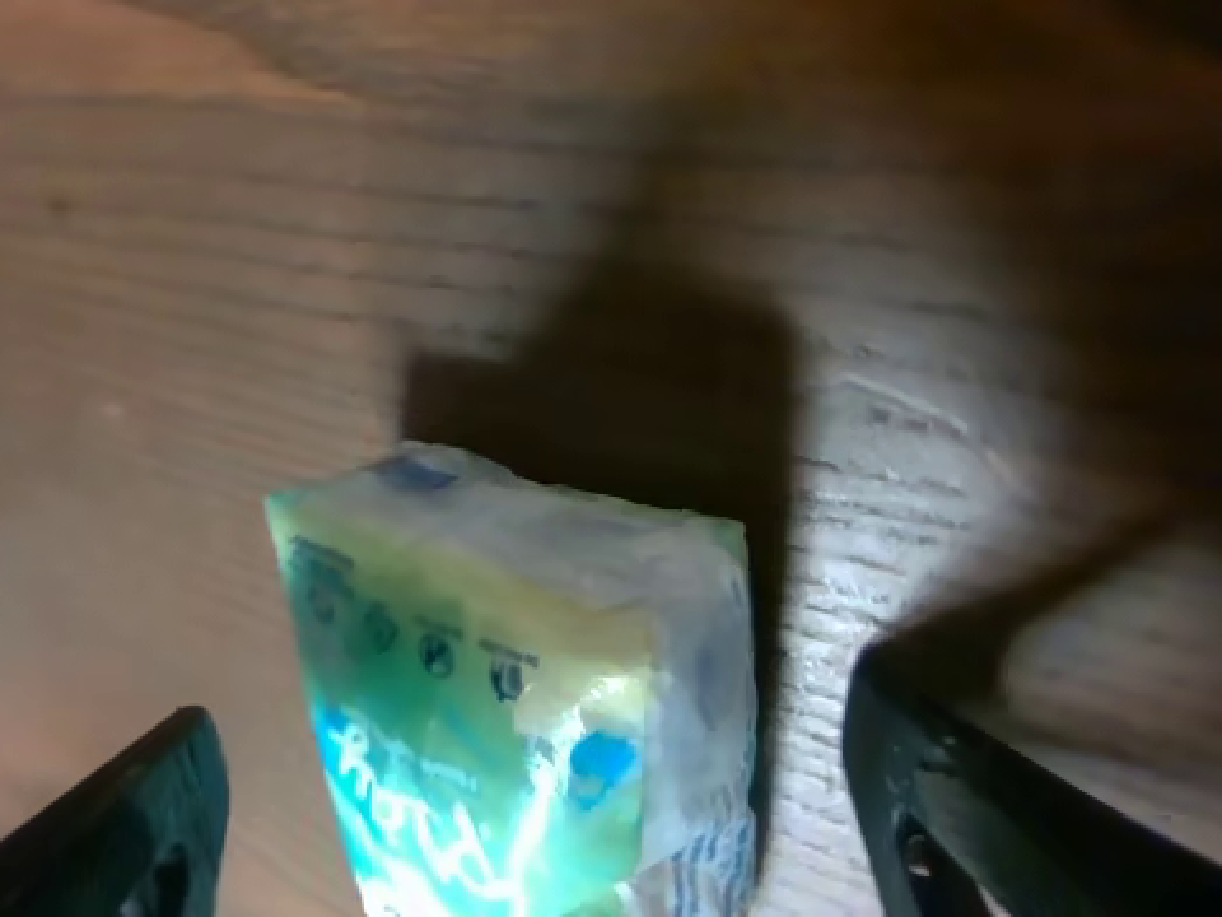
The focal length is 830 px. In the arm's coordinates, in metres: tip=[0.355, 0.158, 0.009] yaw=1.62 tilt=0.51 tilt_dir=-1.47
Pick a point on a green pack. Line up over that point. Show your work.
Green pack: pixel (520, 689)
Where the gripper would land: (510, 758)
Offset right in the image ≈ 0.005 m
Offset up in the image ≈ 0.018 m
Image right, in the arm's axes = (cos(yaw), sin(yaw)) = (cos(1.62), sin(1.62)) = (-0.049, 0.999)
Image up, in the arm's axes = (-sin(yaw), cos(yaw)) = (-0.999, -0.049)
Move = offset right × image right + offset up × image up = 0.005 × (-0.049, 0.999) + 0.018 × (-0.999, -0.049) = (-0.018, 0.004) m
Goal = tip + move = (0.355, 0.158) + (-0.018, 0.004) = (0.337, 0.162) m
Distance to move = √((-0.018)² + 0.004²) = 0.018 m
Lined up before the move (within 0.02 m)? 0.018 < 0.02, so yes
